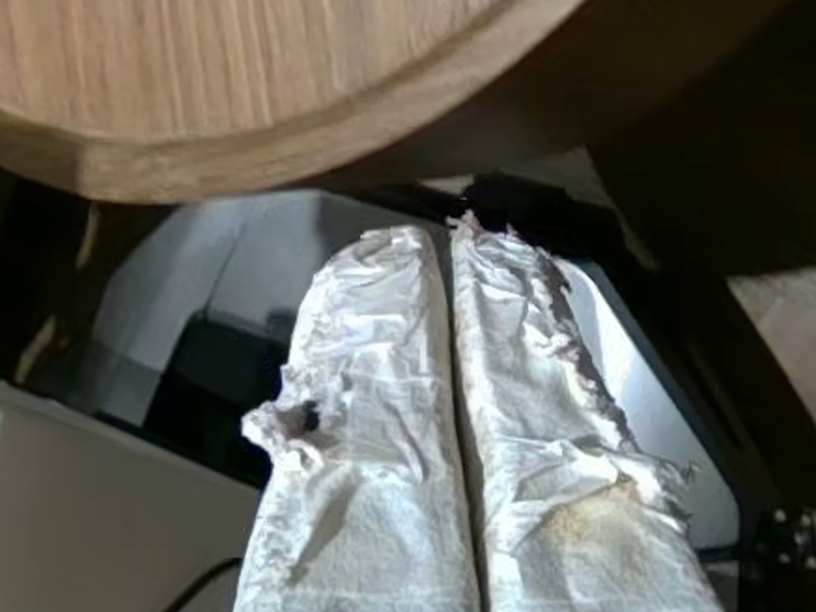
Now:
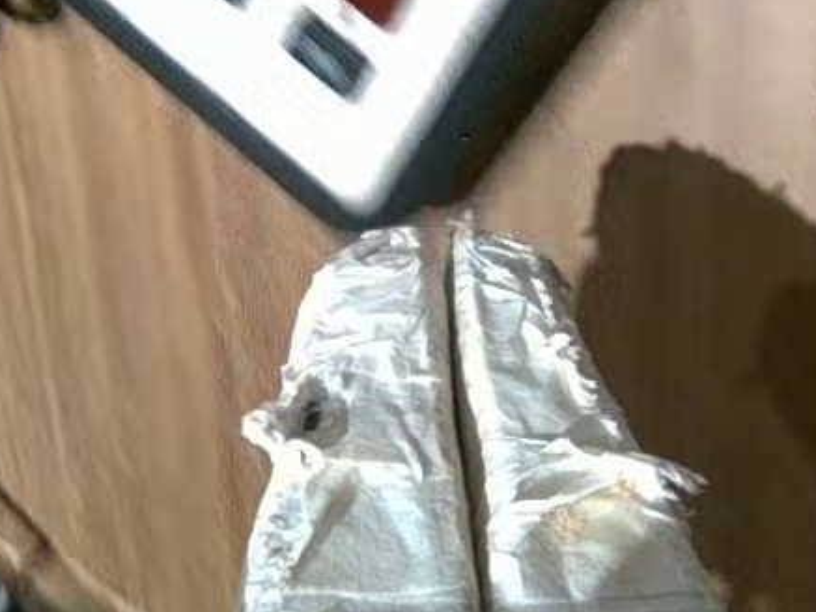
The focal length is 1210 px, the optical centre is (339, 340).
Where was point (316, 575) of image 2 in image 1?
on the gripper
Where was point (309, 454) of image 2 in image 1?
on the gripper
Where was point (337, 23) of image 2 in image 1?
out of view
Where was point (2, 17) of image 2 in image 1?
out of view
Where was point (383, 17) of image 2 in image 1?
out of view
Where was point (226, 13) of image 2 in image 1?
out of view
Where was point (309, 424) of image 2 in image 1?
on the gripper
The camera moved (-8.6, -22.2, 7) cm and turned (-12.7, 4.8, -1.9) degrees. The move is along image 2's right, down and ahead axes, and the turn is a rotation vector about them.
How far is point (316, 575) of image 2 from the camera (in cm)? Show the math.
In image 1: it moves with the camera, so can't triangulate
Depth ≈ 8.7 cm
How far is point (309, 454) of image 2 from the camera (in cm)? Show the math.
In image 1: it moves with the camera, so can't triangulate
Depth ≈ 9.7 cm
